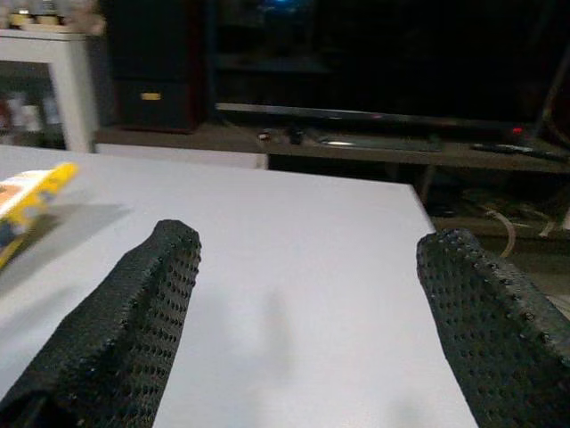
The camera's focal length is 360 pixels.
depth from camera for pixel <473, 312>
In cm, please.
7.7 cm
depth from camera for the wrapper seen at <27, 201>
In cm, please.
33.6 cm
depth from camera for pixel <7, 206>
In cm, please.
31.9 cm
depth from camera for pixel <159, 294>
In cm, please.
7.2 cm
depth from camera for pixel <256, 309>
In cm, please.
30.7 cm
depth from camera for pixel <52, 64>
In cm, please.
103.9 cm
